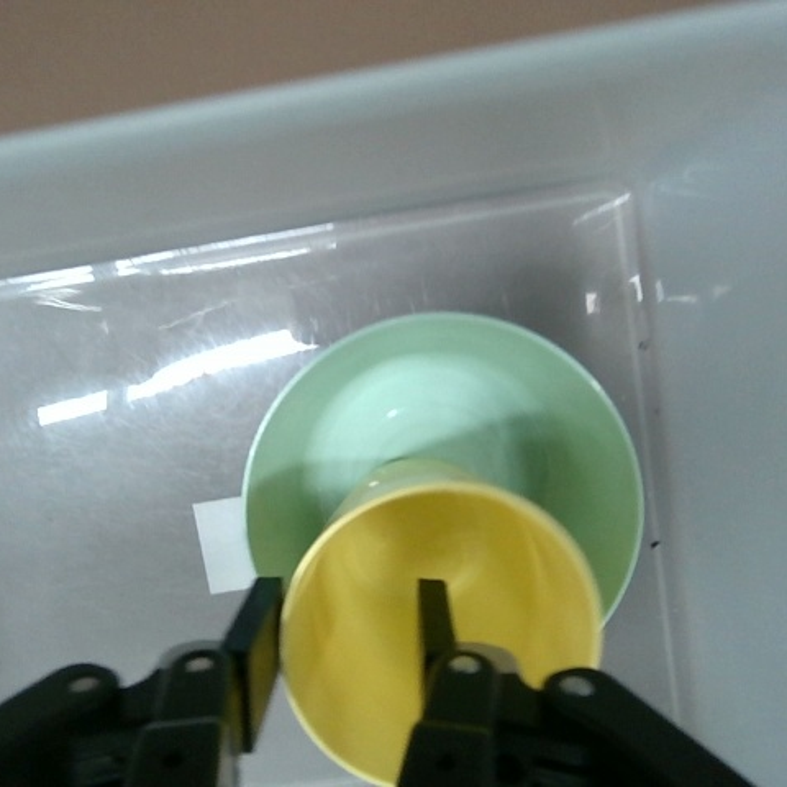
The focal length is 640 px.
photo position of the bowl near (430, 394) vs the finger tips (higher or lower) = Higher
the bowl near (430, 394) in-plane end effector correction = Right by 26 millimeters / up by 59 millimeters
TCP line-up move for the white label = Left by 51 millimeters / up by 1 millimeter
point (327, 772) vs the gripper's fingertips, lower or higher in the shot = Lower
